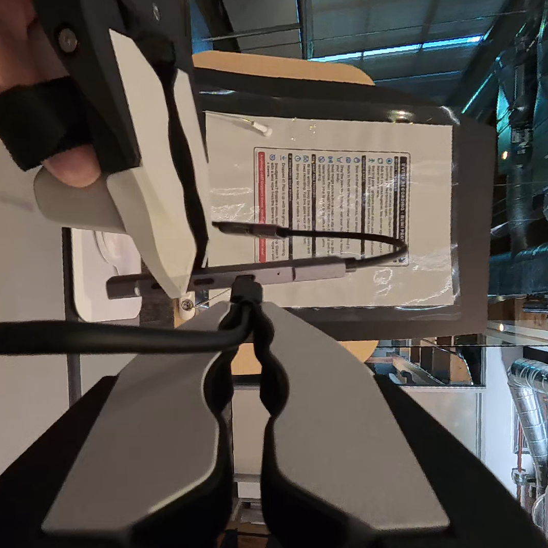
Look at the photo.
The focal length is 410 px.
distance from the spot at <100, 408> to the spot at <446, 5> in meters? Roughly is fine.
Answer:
Around 5.6 meters
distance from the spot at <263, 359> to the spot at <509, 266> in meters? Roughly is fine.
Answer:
Around 4.9 meters
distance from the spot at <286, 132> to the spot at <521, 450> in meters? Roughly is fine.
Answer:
Around 4.3 meters
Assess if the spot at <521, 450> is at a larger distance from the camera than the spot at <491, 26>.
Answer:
No
